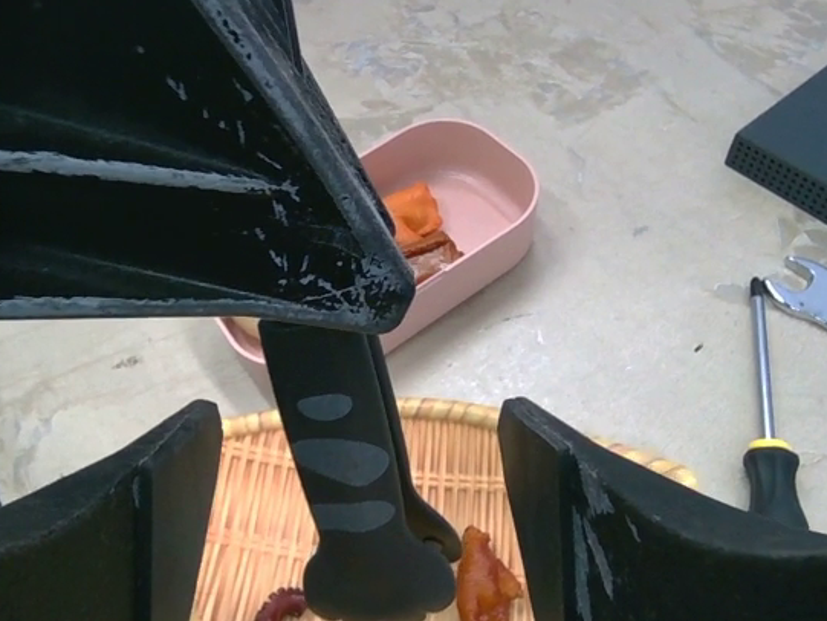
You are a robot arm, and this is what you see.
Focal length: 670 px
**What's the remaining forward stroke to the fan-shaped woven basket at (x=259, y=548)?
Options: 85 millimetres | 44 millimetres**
44 millimetres

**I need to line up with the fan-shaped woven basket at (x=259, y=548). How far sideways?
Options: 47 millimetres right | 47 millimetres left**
47 millimetres left

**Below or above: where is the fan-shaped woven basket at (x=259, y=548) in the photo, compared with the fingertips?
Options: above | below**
below

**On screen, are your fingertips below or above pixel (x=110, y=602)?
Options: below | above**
above

